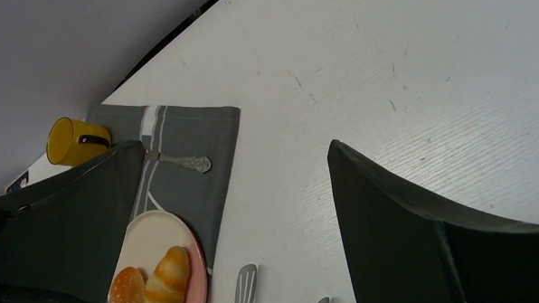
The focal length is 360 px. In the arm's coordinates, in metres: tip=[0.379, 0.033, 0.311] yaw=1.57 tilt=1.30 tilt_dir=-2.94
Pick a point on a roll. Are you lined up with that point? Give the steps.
Roll: pixel (165, 283)
Going straight down, the gripper lands at: (404, 203)
Offset right in the image ≈ -0.310 m
Offset up in the image ≈ -0.094 m
Image right, in the arm's axes = (cos(yaw), sin(yaw)) = (cos(1.57), sin(1.57)) = (0.001, 1.000)
Image up, in the arm's axes = (-sin(yaw), cos(yaw)) = (-1.000, 0.001)
Move = offset right × image right + offset up × image up = -0.310 × (0.001, 1.000) + (-0.094) × (-1.000, 0.001) = (0.094, -0.310) m
Target = tip + move = (0.379, 0.033) + (0.094, -0.310) = (0.473, -0.277) m
Length of the move = √(0.094² + (-0.310)²) = 0.324 m
Lined up (within 0.02 m)? 0.324 ≥ 0.02, so no
